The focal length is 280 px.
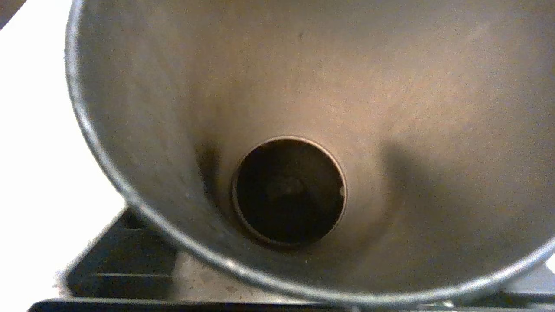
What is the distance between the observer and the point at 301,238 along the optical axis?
110 millimetres

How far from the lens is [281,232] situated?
11.1cm
